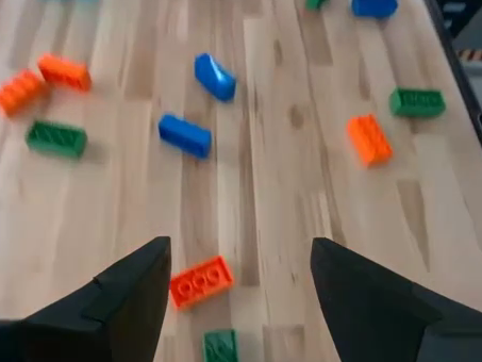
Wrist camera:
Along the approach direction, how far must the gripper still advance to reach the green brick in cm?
15.6 cm.

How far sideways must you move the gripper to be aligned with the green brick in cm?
0.6 cm to the left.

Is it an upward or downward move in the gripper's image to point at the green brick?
Down.

